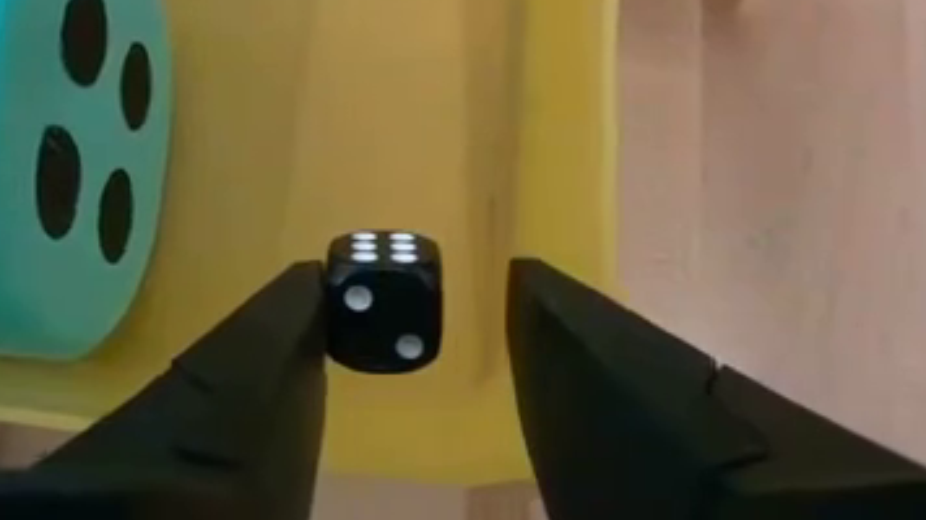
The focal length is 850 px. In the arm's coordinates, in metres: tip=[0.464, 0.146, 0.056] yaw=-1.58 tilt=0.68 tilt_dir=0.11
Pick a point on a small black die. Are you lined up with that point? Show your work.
Small black die: pixel (381, 261)
Where the gripper would land if lowered vertically: (423, 290)
Offset right in the image ≈ -0.004 m
Offset up in the image ≈ 0.002 m
Image right, in the arm's axes = (cos(yaw), sin(yaw)) = (cos(-1.58), sin(-1.58)) = (-0.009, -1.000)
Image up, in the arm's axes = (-sin(yaw), cos(yaw)) = (1.000, -0.009)
Move = offset right · image right + offset up · image up = -0.004 · (-0.009, -1.000) + 0.002 · (1.000, -0.009) = (0.002, 0.004) m
Target = tip + move = (0.464, 0.146) + (0.002, 0.004) = (0.466, 0.150) m
Distance to move = √(0.002² + 0.004²) = 0.004 m
Lined up (within 0.02 m)? 0.004 < 0.02, so yes
